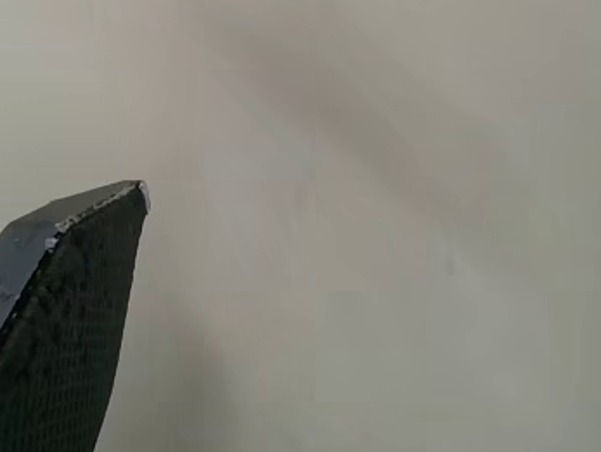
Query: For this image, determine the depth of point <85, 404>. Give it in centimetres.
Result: 7.9cm or so.
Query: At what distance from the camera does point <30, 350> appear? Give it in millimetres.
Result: 67mm, roughly.
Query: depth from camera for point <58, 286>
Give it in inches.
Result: Roughly 2.8in.
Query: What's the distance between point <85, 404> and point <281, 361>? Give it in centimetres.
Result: Looks like 5.8cm.
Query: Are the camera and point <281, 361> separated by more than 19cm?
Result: No
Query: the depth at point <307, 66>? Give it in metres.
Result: Point <307, 66> sits about 0.165m away.
